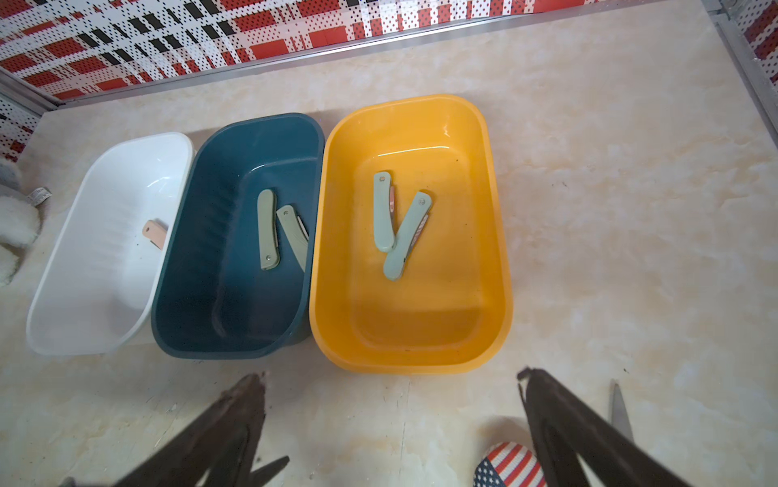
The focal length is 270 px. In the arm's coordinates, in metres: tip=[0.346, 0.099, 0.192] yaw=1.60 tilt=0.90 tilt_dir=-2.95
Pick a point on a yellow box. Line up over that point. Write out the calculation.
Yellow box: at (494, 252)
Going straight down, the gripper lands at: (429, 382)
Offset right in the image ≈ 0.065 m
Offset up in the image ≈ 0.094 m
Image right, in the arm's axes = (cos(yaw), sin(yaw)) = (cos(1.60), sin(1.60)) = (-0.029, 1.000)
Image up, in the arm's axes = (-sin(yaw), cos(yaw)) = (-1.000, -0.029)
Move = offset right × image right + offset up × image up = 0.065 × (-0.029, 1.000) + 0.094 × (-1.000, -0.029) = (-0.096, 0.062) m
Target = tip + move = (0.346, 0.099) + (-0.096, 0.062) = (0.250, 0.161) m
Distance to move = √((-0.096)² + 0.062²) = 0.114 m
Lined up already (within 0.02 m)? 0.114 ≥ 0.02, so no
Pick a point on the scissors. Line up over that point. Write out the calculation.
Scissors: at (616, 408)
Going straight down, the gripper lands at: (429, 382)
Offset right in the image ≈ 0.152 m
Offset up in the image ≈ -0.017 m
Image right, in the arm's axes = (cos(yaw), sin(yaw)) = (cos(1.60), sin(1.60)) = (-0.029, 1.000)
Image up, in the arm's axes = (-sin(yaw), cos(yaw)) = (-1.000, -0.029)
Move = offset right × image right + offset up × image up = 0.152 × (-0.029, 1.000) + (-0.017) × (-1.000, -0.029) = (0.013, 0.152) m
Target = tip + move = (0.346, 0.099) + (0.013, 0.152) = (0.359, 0.251) m
Distance to move = √(0.013² + 0.152²) = 0.153 m
Lined up already (within 0.02 m)? 0.153 ≥ 0.02, so no
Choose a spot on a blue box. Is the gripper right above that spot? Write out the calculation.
Blue box: at (190, 295)
Going straight down, the gripper lands at: (429, 382)
Offset right in the image ≈ -0.256 m
Offset up in the image ≈ 0.078 m
Image right, in the arm's axes = (cos(yaw), sin(yaw)) = (cos(1.60), sin(1.60)) = (-0.029, 1.000)
Image up, in the arm's axes = (-sin(yaw), cos(yaw)) = (-1.000, -0.029)
Move = offset right × image right + offset up × image up = -0.256 × (-0.029, 1.000) + 0.078 × (-1.000, -0.029) = (-0.071, -0.258) m
Target = tip + move = (0.346, 0.099) + (-0.071, -0.258) = (0.275, -0.159) m
Distance to move = √((-0.071)² + (-0.258)²) = 0.268 m
Lined up (within 0.02 m)? 0.268 ≥ 0.02, so no
